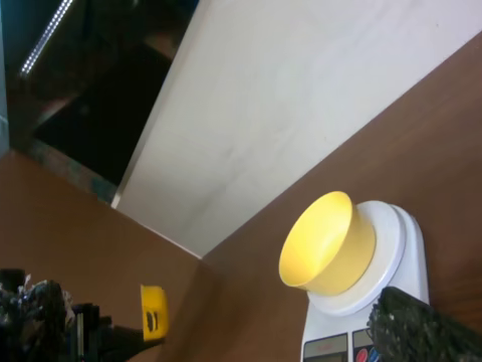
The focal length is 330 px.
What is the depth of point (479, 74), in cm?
40.7
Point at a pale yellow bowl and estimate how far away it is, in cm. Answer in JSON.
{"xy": [344, 249], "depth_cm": 30.7}
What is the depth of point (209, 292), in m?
0.857
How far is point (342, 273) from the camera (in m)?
0.313
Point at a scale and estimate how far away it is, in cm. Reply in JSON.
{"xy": [336, 340], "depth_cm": 32.7}
